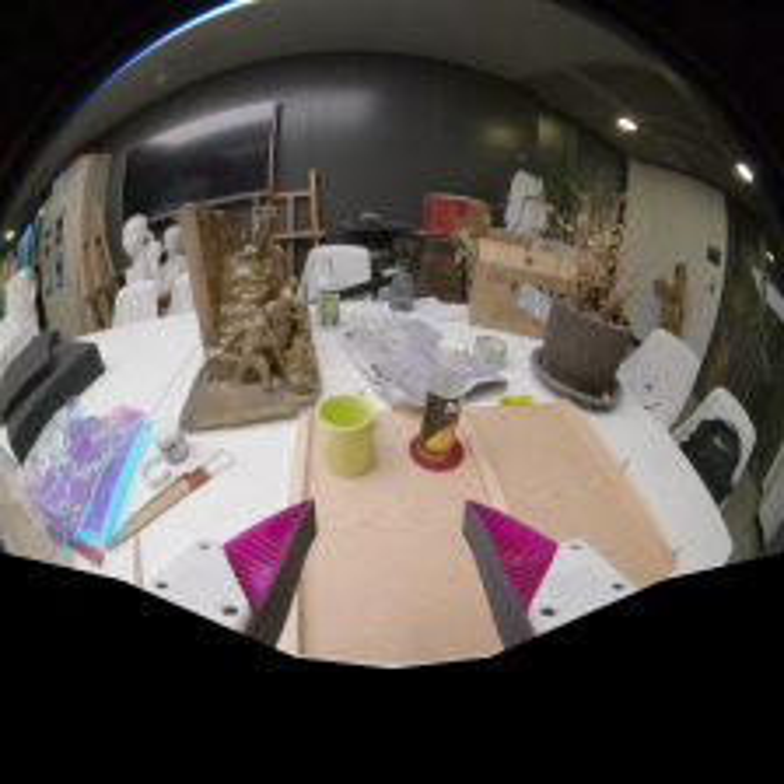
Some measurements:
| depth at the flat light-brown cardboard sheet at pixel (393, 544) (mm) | 343 |
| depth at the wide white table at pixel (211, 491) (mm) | 375 |
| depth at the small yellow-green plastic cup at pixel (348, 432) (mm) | 374 |
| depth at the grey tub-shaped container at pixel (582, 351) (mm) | 565 |
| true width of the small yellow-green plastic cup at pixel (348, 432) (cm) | 6.8 |
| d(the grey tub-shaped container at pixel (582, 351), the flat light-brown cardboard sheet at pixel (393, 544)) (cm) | 53.8 |
